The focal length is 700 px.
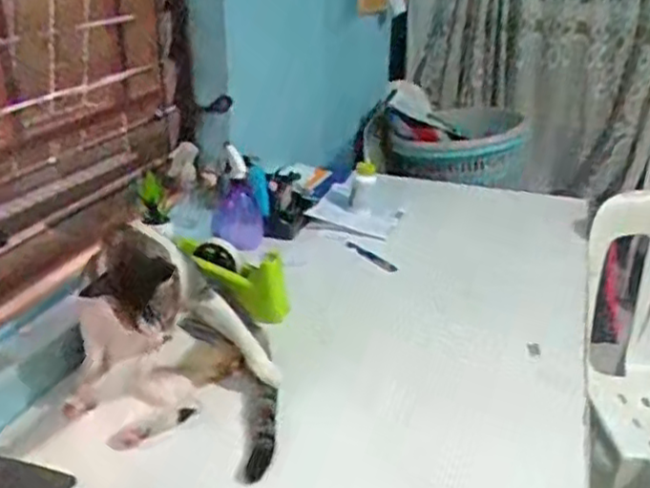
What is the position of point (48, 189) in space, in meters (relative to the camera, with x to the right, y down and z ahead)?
(-0.528, -0.104, 1.330)

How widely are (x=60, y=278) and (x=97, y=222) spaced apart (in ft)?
0.66

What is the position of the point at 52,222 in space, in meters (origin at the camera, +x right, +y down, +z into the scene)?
(-0.460, -0.037, 1.176)

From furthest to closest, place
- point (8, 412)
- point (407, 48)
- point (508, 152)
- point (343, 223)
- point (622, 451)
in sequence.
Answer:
point (407, 48) → point (508, 152) → point (343, 223) → point (622, 451) → point (8, 412)

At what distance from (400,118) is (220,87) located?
1.873 feet

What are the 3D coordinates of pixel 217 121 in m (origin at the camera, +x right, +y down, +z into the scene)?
(-0.197, -0.223, 1.276)

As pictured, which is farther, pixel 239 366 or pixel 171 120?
pixel 171 120

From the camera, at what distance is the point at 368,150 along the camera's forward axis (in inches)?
67.94

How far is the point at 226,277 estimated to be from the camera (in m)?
1.06

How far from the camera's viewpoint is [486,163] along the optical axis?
65.28 inches

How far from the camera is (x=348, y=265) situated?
1.34 metres

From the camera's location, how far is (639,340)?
1.47 metres

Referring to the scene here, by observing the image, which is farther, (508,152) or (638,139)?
(638,139)

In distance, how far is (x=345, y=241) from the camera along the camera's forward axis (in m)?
1.37

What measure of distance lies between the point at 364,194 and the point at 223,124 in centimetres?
34.3

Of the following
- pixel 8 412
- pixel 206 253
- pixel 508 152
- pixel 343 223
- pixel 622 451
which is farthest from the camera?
pixel 508 152

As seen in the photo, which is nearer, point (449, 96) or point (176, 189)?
point (176, 189)

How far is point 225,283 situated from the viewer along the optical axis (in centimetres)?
105.9

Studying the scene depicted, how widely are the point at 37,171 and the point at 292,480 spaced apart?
0.81 metres

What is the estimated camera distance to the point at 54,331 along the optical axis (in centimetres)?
93.6

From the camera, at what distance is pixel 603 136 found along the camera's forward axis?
2.19m

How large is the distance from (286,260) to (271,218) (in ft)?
0.31

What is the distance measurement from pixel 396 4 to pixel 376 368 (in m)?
0.92
